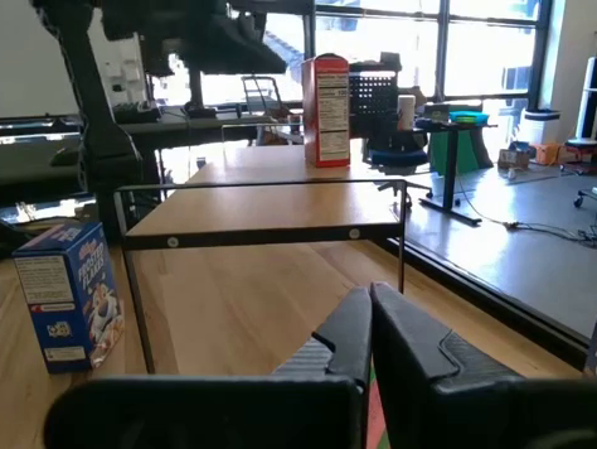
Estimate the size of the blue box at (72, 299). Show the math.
Actual size ≈ 13.0 cm
Endpoints: (54, 228), (91, 368)
Size in the image = √((91 - 54)² + (368 - 228)²) = 145 px
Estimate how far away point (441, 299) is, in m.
0.487
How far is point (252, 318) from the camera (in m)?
0.450
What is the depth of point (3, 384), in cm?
35.5
